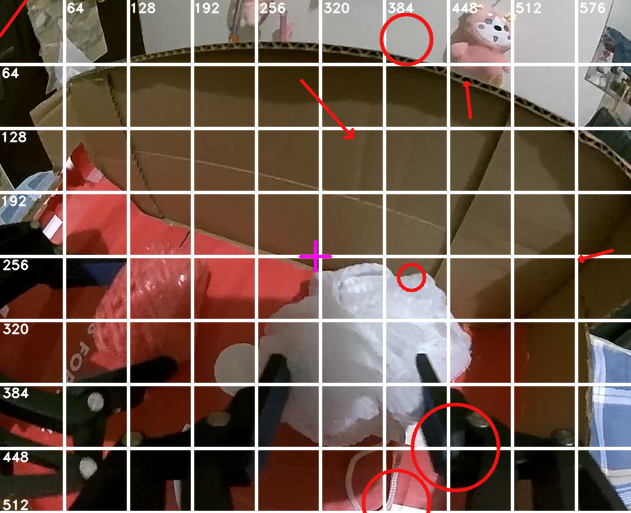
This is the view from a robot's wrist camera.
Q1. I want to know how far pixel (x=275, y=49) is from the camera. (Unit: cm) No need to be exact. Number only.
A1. 9

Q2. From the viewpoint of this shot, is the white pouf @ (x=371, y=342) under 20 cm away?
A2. Yes

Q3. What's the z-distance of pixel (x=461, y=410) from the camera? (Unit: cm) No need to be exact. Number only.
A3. 8

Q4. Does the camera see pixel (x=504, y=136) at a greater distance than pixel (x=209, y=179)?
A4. No

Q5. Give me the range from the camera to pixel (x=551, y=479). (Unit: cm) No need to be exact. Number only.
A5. 4

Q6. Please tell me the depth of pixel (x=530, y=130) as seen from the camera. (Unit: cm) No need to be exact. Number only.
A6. 8

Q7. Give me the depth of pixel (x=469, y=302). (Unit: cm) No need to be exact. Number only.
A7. 16

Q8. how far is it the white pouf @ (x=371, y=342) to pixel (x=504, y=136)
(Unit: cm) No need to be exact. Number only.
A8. 9

